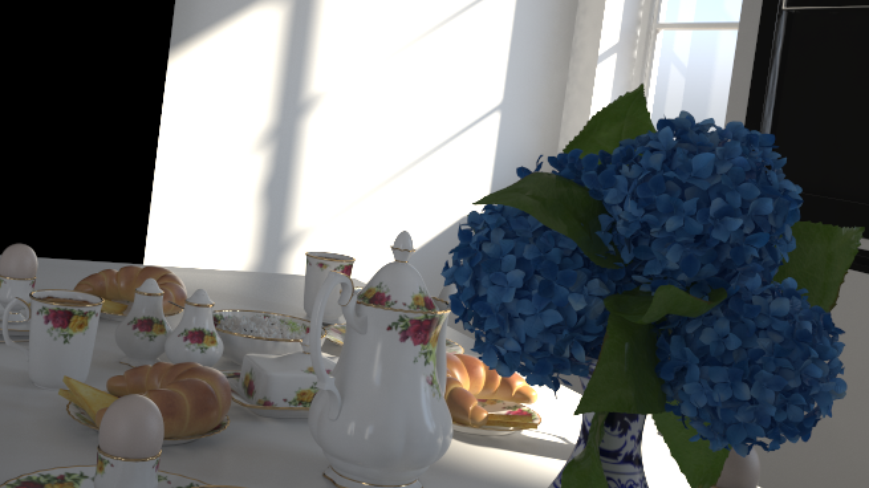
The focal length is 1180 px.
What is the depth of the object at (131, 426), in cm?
87.6
